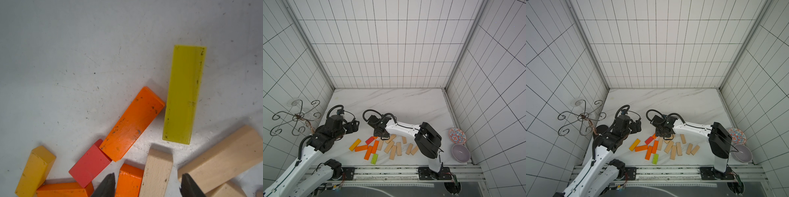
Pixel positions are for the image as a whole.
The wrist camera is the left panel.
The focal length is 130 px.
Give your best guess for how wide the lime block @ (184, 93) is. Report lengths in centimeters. ~2.8 cm
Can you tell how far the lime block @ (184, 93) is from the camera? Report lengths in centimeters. ~12.1 cm
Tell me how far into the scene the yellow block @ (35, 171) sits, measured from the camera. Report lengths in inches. ~7.0 in
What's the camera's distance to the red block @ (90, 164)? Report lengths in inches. ~6.2 in
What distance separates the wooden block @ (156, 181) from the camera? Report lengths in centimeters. ~14.4 cm
